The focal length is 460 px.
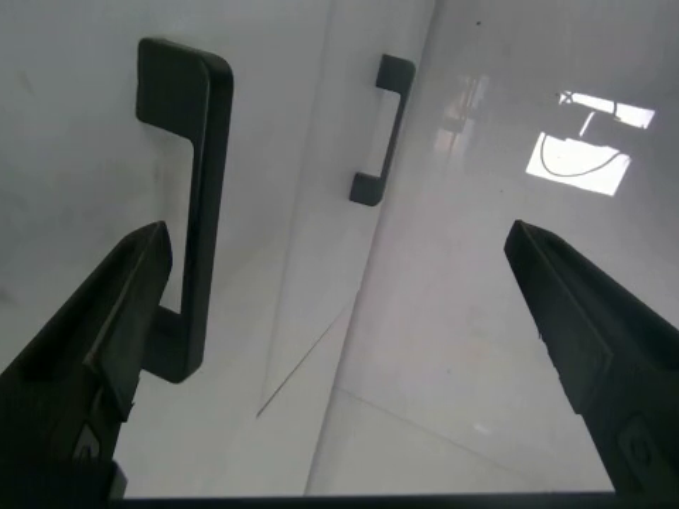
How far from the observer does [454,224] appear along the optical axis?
1.858ft

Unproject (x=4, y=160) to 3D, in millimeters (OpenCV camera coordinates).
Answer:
(-72, -20, 95)

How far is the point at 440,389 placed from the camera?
642mm

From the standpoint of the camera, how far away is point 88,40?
0.352 ft

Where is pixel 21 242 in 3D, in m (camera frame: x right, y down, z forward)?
(-0.076, -0.003, 0.106)

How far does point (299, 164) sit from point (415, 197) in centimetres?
32.1

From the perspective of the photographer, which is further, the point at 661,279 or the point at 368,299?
the point at 368,299

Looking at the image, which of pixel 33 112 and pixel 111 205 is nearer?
pixel 33 112

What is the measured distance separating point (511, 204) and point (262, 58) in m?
0.405

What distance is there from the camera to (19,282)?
4.26 inches

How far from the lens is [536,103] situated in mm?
495

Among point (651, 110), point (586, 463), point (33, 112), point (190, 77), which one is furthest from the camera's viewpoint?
point (586, 463)

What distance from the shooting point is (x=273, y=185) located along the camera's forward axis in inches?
9.92

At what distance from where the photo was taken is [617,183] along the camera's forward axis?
1.600ft

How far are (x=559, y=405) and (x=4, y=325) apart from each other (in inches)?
23.95

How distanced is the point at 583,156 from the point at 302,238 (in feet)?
1.096

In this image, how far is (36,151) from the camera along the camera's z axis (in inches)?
4.03

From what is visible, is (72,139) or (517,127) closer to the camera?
(72,139)

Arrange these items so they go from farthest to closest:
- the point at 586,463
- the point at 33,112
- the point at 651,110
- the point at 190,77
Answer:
the point at 586,463, the point at 651,110, the point at 190,77, the point at 33,112

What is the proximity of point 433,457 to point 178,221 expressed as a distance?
2.077 ft

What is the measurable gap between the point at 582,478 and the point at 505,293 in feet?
0.852

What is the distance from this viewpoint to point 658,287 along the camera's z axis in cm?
50.2

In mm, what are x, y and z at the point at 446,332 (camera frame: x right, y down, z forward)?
(137, 102, 614)
